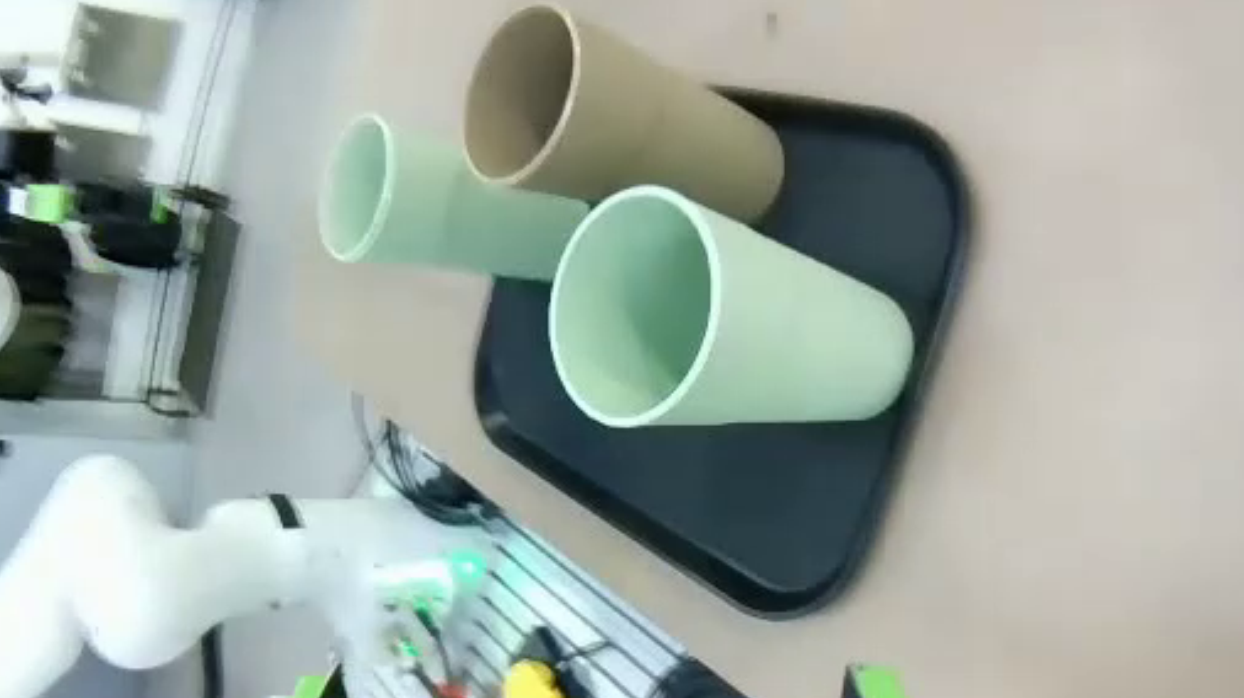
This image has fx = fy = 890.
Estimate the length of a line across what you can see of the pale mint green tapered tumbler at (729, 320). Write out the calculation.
Actual size ≈ 7.6 cm
Edge pixels: (727, 217), (732, 421)
Size in the image = √((732 - 727)² + (421 - 217)²) = 204 px
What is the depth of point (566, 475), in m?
0.579
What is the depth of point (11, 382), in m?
3.372
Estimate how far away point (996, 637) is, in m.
0.362
